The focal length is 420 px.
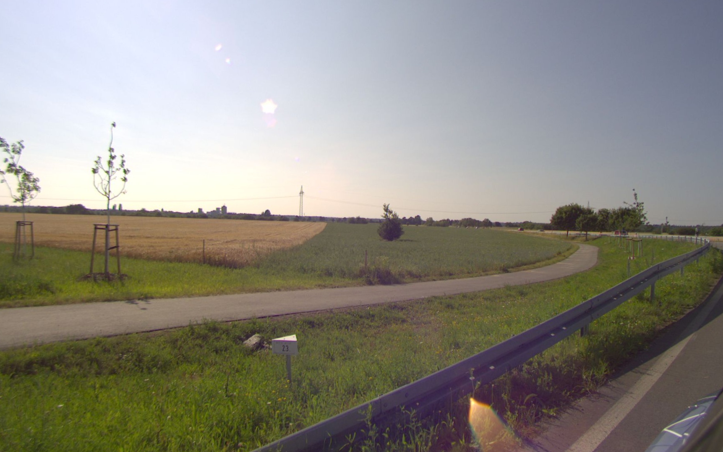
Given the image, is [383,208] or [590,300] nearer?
[590,300]

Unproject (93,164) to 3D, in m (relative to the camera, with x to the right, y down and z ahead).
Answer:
(-9.00, -2.00, 13.58)

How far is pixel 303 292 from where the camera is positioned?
40.6 feet

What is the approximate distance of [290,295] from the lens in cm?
1146

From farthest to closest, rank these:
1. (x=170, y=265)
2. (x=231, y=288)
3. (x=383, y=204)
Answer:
(x=383, y=204) > (x=170, y=265) > (x=231, y=288)

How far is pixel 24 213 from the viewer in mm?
19508

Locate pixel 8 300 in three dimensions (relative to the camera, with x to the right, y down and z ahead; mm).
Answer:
(-7644, 1562, 8696)

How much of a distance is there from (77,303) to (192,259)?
10.5 meters

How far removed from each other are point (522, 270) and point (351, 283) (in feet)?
53.9

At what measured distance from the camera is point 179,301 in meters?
9.79

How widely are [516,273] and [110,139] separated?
21849 mm

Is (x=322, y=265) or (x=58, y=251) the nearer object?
(x=322, y=265)

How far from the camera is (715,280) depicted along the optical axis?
11447 mm

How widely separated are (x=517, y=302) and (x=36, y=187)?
2250cm

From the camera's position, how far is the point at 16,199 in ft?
63.6

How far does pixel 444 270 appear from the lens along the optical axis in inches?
850

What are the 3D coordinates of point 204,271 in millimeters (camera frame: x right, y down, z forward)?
(-6420, 1803, 16793)

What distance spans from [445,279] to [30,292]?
15378 mm

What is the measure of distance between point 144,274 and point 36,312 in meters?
6.59

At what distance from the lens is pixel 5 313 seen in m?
7.72

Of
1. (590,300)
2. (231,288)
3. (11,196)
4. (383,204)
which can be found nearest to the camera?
(590,300)

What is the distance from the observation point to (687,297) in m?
8.43

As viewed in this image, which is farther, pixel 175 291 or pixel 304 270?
pixel 304 270
